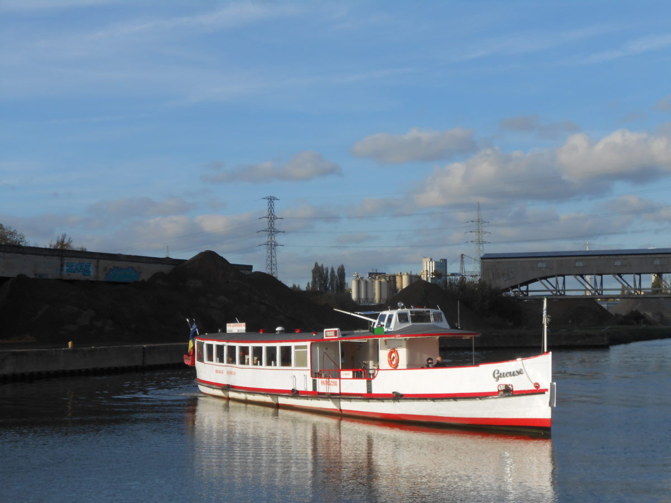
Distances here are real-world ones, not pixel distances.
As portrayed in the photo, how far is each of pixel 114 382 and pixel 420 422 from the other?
27883 mm

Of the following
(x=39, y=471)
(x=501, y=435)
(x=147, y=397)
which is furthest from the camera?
(x=147, y=397)

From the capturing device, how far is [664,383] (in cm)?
4772

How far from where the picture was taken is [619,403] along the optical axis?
38688 millimetres

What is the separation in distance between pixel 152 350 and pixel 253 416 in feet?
89.0

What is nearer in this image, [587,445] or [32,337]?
[587,445]

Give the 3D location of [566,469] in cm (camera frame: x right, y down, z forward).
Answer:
(799, 756, 2486)

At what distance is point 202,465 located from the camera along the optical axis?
26.0 m

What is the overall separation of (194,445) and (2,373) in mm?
28404

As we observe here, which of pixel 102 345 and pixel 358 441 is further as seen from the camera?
pixel 102 345

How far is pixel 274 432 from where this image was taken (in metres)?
32.7

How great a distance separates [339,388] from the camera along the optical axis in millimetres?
35375

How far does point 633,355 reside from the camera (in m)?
74.0

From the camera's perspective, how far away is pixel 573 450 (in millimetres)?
27719

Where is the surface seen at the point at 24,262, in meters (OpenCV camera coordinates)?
(-32.03, 1.12, 74.00)

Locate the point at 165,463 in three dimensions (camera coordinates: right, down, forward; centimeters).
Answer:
(-623, 777, 2634)

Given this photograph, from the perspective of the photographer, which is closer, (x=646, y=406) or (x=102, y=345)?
(x=646, y=406)

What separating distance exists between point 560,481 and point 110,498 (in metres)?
14.3

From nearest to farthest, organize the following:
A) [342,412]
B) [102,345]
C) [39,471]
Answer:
[39,471]
[342,412]
[102,345]

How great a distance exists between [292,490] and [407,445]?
25.3ft

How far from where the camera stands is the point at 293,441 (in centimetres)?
3059

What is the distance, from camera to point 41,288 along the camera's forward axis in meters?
71.4

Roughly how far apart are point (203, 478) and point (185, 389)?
989 inches
